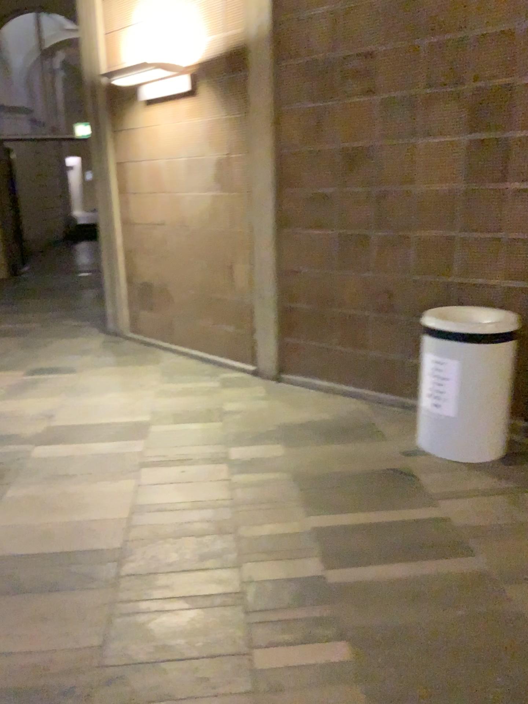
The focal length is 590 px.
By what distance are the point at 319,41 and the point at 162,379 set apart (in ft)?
8.23

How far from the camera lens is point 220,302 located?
4.40 metres

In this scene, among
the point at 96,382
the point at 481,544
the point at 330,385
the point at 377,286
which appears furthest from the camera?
the point at 96,382

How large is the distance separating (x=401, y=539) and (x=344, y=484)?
1.66 feet

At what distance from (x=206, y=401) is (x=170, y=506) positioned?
52.8 inches

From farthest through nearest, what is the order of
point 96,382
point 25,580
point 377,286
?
point 96,382, point 377,286, point 25,580

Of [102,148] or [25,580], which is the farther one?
[102,148]

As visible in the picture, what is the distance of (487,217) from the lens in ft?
10.3

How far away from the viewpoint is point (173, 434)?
3438 millimetres

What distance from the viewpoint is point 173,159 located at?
445 cm

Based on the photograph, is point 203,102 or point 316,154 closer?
point 316,154

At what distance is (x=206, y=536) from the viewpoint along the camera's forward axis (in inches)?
95.3

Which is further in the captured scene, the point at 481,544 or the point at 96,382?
the point at 96,382

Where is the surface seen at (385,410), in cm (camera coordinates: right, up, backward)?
(78, -42, -372)

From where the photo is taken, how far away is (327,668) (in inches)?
68.1

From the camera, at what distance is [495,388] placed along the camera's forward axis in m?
3.11

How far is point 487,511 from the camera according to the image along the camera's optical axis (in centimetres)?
256

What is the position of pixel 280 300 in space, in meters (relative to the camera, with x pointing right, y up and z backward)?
(0.12, 0.31, -4.03)

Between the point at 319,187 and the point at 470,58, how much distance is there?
109 cm

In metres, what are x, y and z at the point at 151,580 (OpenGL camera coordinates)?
(-0.41, -0.86, -2.14)

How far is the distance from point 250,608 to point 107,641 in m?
0.47

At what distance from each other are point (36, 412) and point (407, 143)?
2831 mm

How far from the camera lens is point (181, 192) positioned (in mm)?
4453
